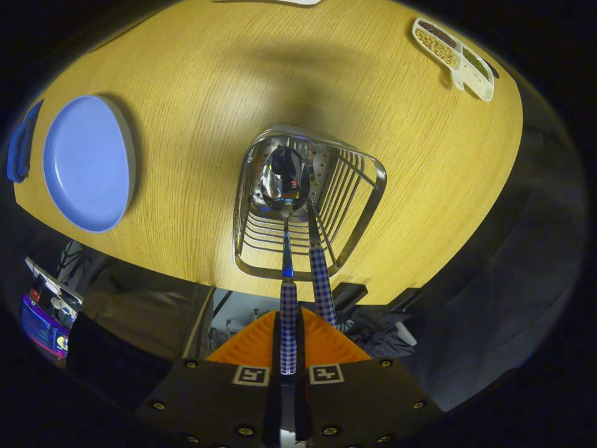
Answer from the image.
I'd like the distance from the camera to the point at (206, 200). 204mm
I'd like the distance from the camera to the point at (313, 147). 181mm
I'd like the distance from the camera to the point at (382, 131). 174mm
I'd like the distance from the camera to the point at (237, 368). 59mm
